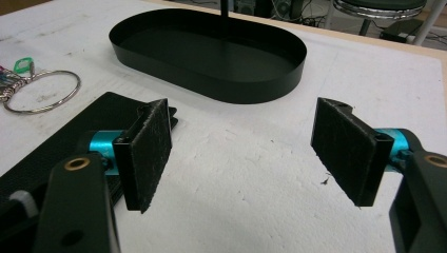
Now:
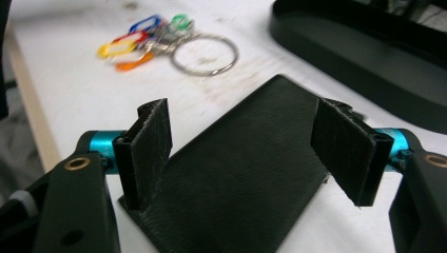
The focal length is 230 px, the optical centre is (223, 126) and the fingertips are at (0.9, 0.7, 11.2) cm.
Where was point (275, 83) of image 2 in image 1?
[103, 100]
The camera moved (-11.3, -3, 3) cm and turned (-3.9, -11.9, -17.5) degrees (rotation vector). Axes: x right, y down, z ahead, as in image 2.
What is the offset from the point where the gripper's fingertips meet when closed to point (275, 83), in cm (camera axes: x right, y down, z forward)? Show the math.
Match in image 1: (103, 100)
Lens distortion: small
Corrected for the turn = (103, 100) rotated by (3.9, 11.9, 17.5) degrees = (171, 61)
Parallax in x = 171 − 275 = -104 px
Pixels from centre = 171 − 223 = -52 px
Depth = (focal length × move right − pixels from centre × move ahead) / parallax = (230 × (-11.3) − (-52) × 3) / (-104) = (-2599 − (-156)) / (-104) = -2443 / (-104) = 23.5 cm
Right of the camera = (x − centre x) × depth / focal length = (275 − 223) × 23.5 / 230 = 5.3 cm
Down from the camera = (y − centre y) × depth / focal length = (83 − 126) × 23.5 / 230 = -4.4 cm
Offset = (right, down, depth) − fingertips = (5.3, -4.4, 23.5) − (0.9, 0.7, 11.2) = (4.4, -5.1, 12.3) cm
Would closing now pinch that exact spot? no
